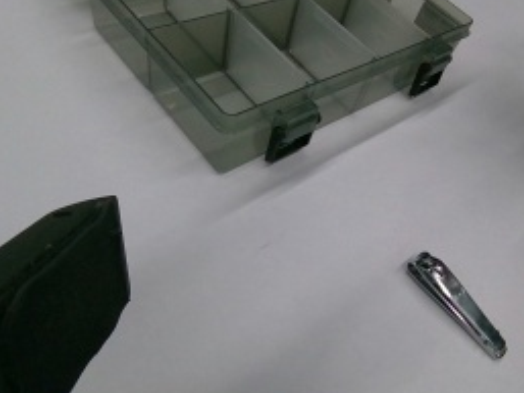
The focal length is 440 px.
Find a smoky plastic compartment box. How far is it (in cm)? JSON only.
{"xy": [264, 49], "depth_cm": 22.3}
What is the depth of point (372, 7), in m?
0.28
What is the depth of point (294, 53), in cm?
27.9
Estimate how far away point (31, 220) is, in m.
0.18
